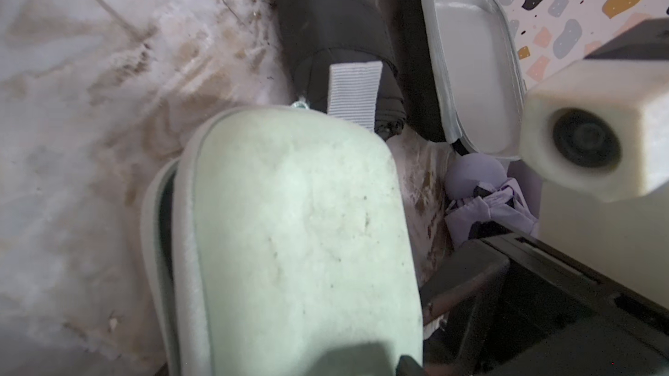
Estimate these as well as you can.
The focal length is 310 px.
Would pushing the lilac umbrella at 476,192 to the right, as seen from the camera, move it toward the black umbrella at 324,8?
no
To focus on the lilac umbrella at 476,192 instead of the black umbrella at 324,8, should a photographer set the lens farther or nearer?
farther
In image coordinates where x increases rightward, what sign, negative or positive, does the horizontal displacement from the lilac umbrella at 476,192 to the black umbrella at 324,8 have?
negative
